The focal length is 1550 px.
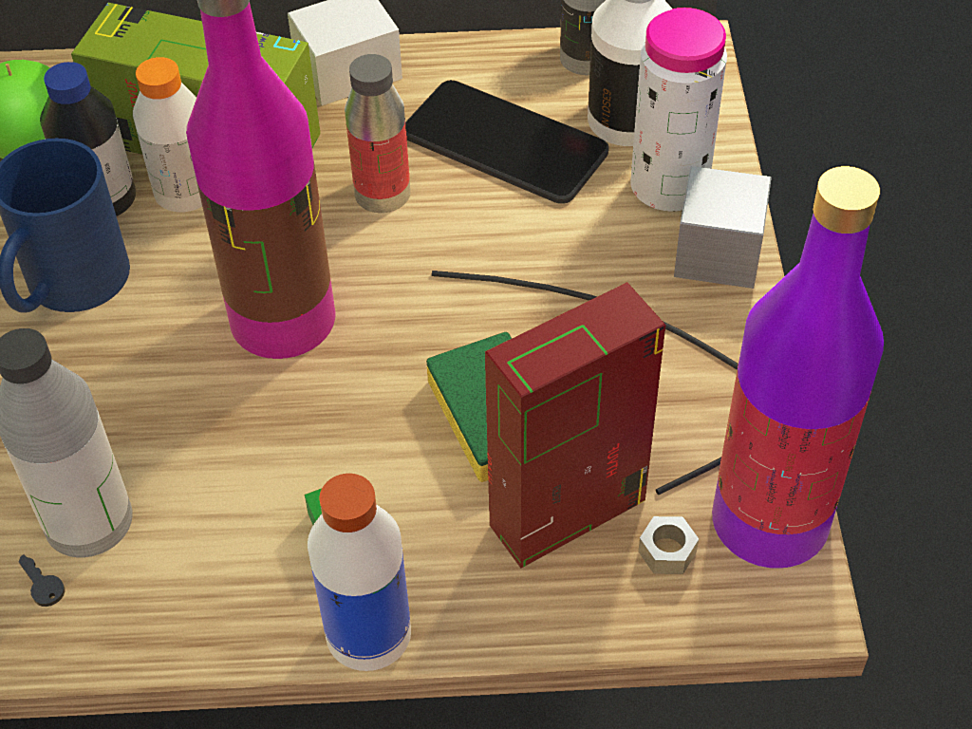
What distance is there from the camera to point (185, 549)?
3.270 feet

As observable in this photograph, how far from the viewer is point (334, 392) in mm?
1073

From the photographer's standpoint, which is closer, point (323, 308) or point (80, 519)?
point (80, 519)

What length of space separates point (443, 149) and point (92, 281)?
0.289 metres

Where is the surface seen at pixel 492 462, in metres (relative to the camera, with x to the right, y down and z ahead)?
(0.004, 0.059, 0.939)

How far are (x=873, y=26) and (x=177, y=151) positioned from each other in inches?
71.63

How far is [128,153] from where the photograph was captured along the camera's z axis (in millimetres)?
1223

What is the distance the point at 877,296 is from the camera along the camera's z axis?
2285 millimetres

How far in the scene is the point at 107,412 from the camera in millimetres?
1066

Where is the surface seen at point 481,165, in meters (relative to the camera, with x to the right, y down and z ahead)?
(-0.003, -0.153, 1.198)

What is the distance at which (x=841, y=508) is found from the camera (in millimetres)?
2058

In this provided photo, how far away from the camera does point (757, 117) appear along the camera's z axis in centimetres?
252.7

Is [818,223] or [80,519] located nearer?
[818,223]

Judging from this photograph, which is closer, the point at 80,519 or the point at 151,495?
the point at 80,519

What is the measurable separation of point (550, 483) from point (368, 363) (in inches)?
8.45

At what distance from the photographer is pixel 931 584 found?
6.513 feet

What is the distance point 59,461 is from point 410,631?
23.4 centimetres
